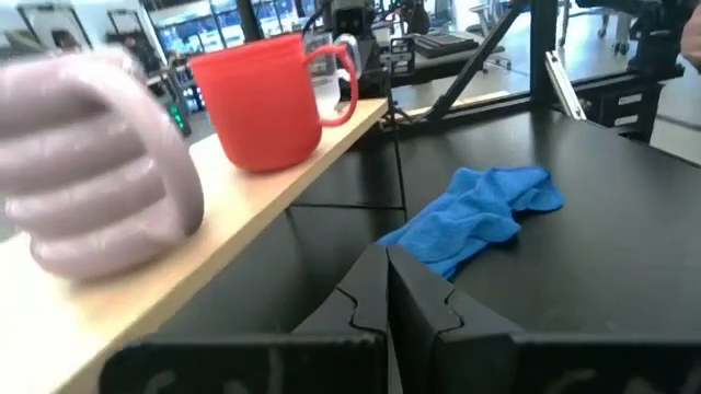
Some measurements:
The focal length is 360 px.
Estimate the camera's range to the spot at (253, 269).
A. 27.5 centimeters
B. 66.5 centimeters
C. 42.8 centimeters
D. 17.7 centimeters
C
From the spot at (261, 69), how far is the spot at (654, 278)?
A. 15.7 centimeters
B. 23.4 centimeters
C. 34.9 centimeters
C
Please determine whether the spot at (541, 265) is closer to the camera than the spot at (665, 116).
A. No
B. Yes
B
Distance from camera to the spot at (72, 148): does it exceed 10 centimeters?
A. Yes
B. No
A
What's the depth of the spot at (654, 278) in this frame?
A. 15.5 centimeters
B. 28.8 centimeters
C. 8.3 centimeters
B
